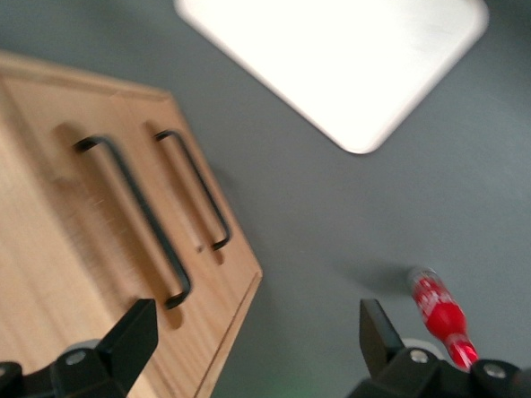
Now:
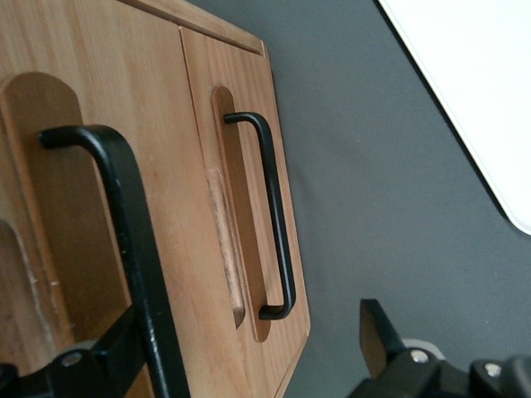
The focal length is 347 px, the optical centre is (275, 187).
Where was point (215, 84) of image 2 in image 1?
[143, 121]
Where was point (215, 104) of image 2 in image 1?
[147, 131]
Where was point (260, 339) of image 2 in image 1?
[219, 263]
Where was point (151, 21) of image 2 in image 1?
[101, 95]
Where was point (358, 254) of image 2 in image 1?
[273, 207]
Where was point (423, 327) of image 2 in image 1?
[330, 238]
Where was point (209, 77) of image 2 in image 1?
[139, 117]
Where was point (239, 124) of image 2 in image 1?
[164, 140]
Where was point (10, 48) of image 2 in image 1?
[57, 116]
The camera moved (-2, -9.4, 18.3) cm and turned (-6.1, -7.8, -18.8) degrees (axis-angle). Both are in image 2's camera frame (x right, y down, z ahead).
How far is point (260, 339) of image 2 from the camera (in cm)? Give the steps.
Same point in image 1: (219, 263)
Lens distortion: small
Corrected for the turn = (219, 263) rotated by (6.1, 7.8, 18.8) degrees = (252, 211)
Parallax in y = 211 - 339 = -128 px
Pixels from centre = 211 - 187 = 24 px
Depth = (focal length · move down - pixels from centre · move ahead) / parallax = (347 · (-9.4) - 24 · 18.3) / (-128) = (-3261.8 - 439.2) / (-128) = -3701 / (-128) = 28.9 cm
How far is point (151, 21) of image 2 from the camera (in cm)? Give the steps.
Same point in image 1: (101, 95)
Lens distortion: small
Corrected for the turn = (101, 95) rotated by (6.1, 7.8, 18.8) degrees = (194, 17)
Parallax in x = 194 - 151 = 43 px
Pixels from centre = 194 - 275 = -81 px
Depth = (focal length · move right - pixels from centre · move ahead) / parallax = (347 · (-2) - (-81) · 18.3) / 43 = (-694 - (-1482.3)) / 43 = 788.3 / 43 = 18.3 cm
